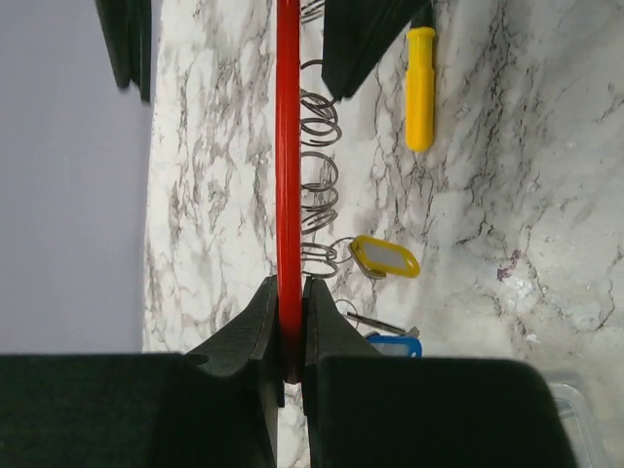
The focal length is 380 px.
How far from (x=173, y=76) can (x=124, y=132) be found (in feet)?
0.374

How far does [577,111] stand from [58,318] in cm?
67.7

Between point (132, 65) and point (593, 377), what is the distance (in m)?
0.292

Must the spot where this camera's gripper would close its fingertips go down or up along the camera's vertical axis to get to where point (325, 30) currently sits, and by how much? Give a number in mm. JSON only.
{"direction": "up", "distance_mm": 88}

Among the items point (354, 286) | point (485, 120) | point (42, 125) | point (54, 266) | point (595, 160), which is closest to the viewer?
point (595, 160)

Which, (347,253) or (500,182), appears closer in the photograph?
(500,182)

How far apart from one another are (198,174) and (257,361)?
0.452 meters

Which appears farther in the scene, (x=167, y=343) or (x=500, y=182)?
(x=167, y=343)

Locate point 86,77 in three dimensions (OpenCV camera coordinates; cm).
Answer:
(-28.8, -20.3, 47.5)

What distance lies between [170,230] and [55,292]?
0.191 meters

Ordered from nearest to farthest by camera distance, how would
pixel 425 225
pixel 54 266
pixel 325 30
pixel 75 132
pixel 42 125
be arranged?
pixel 325 30, pixel 425 225, pixel 42 125, pixel 75 132, pixel 54 266

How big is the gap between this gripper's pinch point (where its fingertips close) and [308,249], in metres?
0.231

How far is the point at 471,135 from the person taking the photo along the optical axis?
10.31 inches

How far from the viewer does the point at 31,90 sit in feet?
1.443

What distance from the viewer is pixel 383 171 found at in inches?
12.23

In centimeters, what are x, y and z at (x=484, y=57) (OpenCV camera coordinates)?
(11.1, -11.9, 24.8)

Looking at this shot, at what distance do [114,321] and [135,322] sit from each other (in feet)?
0.127

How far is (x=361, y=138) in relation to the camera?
12.60 inches

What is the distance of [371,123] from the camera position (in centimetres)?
31.1

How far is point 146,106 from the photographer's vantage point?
54.6 centimetres

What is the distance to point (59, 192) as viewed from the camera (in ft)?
1.664

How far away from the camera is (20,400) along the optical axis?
31mm

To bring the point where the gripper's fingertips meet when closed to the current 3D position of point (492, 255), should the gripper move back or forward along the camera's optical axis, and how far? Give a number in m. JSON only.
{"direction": "forward", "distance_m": 0.116}

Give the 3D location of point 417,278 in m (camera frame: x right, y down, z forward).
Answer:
(0.082, 0.032, 0.306)

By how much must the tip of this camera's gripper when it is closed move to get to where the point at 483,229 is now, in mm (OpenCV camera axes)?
(124, -25, 118)

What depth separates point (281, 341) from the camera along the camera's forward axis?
9.4cm

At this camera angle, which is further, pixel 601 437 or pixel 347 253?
pixel 347 253
